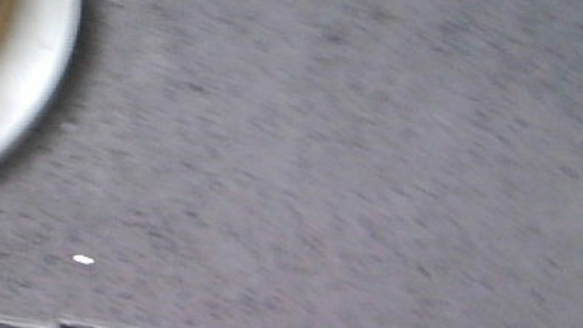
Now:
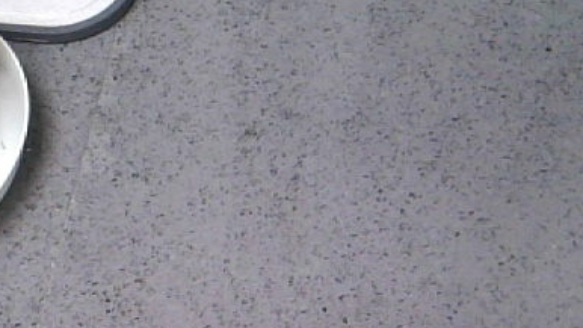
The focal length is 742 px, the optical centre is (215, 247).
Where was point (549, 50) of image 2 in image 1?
out of view
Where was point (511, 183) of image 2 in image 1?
out of view
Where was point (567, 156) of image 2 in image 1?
out of view
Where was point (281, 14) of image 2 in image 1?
out of view
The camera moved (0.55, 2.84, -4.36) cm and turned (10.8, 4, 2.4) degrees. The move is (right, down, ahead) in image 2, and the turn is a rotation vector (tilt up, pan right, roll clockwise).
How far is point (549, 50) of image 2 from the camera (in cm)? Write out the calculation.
Same point in image 1: out of view, so can't triangulate
Depth by eye ≈ 40.2 cm
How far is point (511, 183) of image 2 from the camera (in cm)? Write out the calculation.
Same point in image 1: out of view, so can't triangulate
Depth by eye ≈ 36.1 cm
